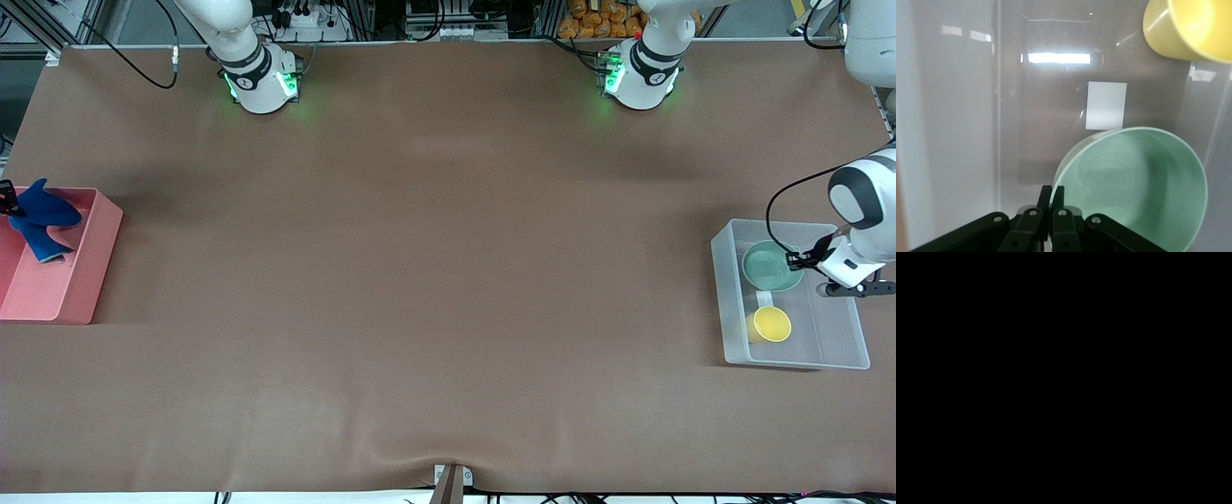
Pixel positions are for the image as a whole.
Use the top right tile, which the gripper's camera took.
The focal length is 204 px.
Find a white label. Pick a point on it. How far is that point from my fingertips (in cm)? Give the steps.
Where the fingertips would meet: at (1053, 205), depth ≈ 16.4 cm
White label: at (1106, 105), depth ≈ 19.2 cm
Ahead = object depth - fingertip depth = 19.2 - 16.4 = 2.8 cm
Right of the fingertips ≈ 4.9 cm
Down from the fingertips ≈ -8.3 cm
Distance = sqrt(ahead^2 + right^2 + down^2) = sqrt(2.8^2 + 4.9^2 + (-8.3)^2) = 10.0 cm
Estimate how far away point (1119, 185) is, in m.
0.191
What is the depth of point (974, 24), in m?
0.184
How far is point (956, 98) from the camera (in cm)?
20.2
